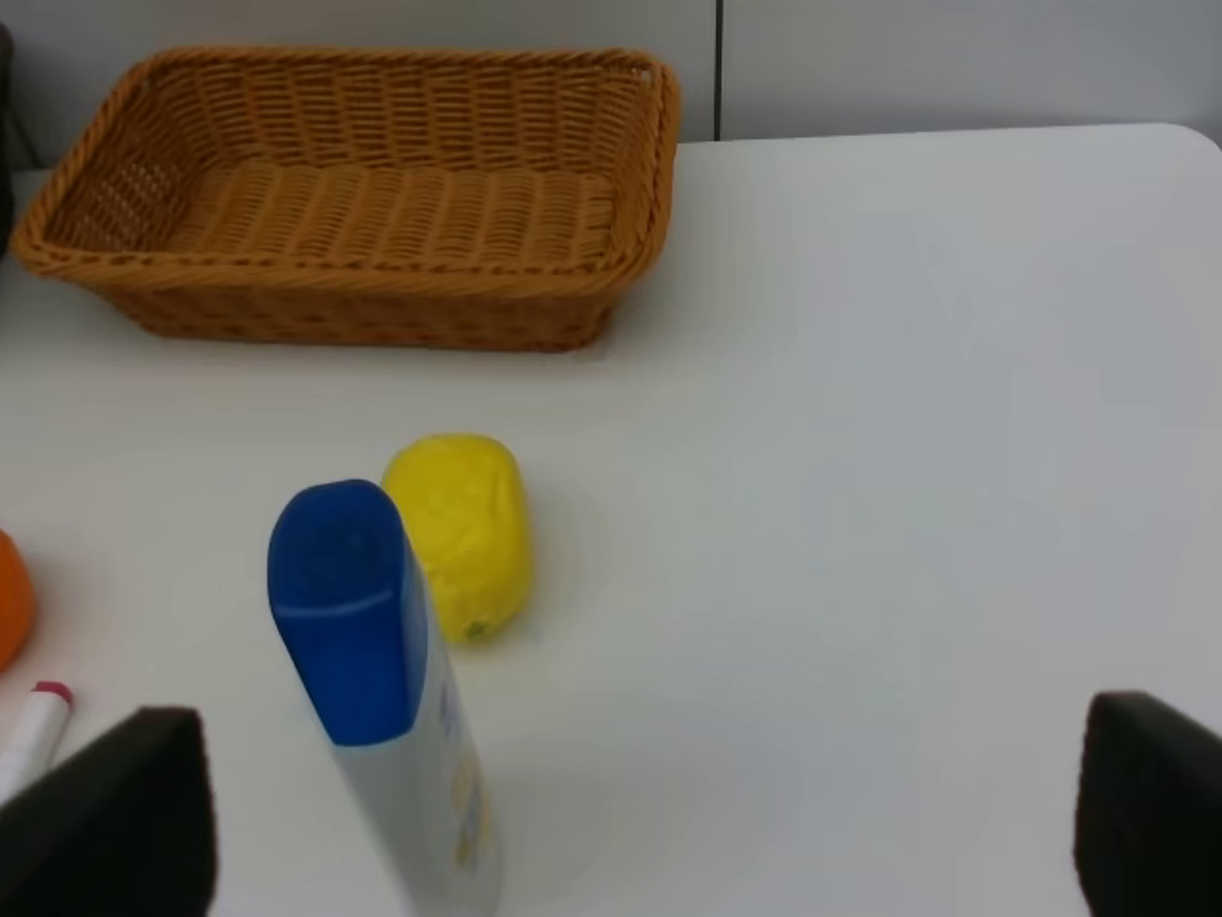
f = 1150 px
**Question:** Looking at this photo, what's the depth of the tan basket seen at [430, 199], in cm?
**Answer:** 64.4

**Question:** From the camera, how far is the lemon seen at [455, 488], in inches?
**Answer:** 16.7

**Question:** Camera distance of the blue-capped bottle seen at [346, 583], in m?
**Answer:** 0.248

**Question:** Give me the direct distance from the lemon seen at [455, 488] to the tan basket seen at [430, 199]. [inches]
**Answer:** 10.7

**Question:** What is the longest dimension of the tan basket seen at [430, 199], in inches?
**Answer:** 11.7

